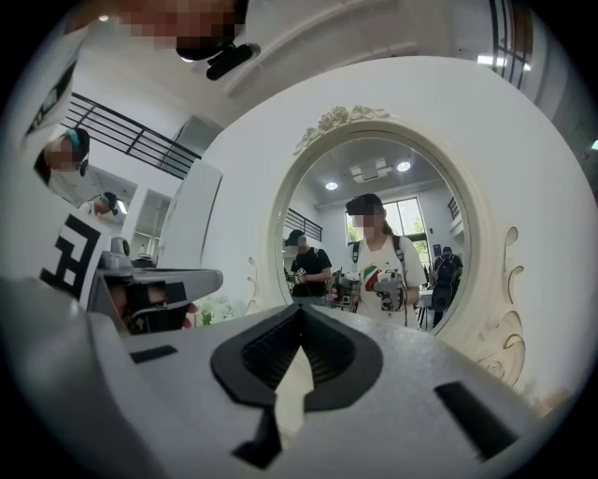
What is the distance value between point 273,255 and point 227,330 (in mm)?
338

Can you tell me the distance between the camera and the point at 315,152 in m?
0.419

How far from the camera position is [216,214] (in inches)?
33.64

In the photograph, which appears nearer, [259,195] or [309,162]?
[309,162]

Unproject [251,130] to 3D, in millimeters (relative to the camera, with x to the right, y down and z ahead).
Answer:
(-403, -877, 984)

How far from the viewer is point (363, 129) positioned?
324 mm

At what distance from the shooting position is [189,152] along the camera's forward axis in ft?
9.977

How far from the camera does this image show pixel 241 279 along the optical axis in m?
0.479

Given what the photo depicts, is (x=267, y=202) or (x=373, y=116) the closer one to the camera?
(x=373, y=116)

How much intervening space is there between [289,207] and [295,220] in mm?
57

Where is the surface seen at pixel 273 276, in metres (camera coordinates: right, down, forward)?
(-0.073, 0.110, 0.371)

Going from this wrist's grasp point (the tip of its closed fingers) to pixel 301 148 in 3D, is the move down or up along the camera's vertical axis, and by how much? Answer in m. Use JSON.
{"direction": "up", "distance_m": 0.336}

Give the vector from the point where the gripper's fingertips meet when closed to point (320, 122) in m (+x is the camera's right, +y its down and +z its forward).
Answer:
(0.072, -0.408, 0.262)

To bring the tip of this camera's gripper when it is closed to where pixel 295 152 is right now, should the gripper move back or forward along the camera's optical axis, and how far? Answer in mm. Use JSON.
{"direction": "forward", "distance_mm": 316}

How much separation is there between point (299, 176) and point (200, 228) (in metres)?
0.837

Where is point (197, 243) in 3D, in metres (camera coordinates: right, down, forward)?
(-0.709, 0.055, 0.850)

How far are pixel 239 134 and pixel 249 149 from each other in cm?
65.8

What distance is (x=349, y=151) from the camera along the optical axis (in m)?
0.368

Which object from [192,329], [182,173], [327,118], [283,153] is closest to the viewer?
[192,329]

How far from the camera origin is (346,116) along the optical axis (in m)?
0.327

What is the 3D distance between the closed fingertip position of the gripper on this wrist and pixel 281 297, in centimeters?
26.7

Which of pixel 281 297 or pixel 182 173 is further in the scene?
pixel 182 173

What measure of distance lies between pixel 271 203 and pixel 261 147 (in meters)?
0.522

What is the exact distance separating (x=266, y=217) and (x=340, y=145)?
324mm

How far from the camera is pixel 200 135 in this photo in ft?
10.683

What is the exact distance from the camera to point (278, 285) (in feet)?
1.196

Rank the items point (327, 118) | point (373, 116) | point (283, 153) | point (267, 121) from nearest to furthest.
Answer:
point (373, 116), point (327, 118), point (283, 153), point (267, 121)
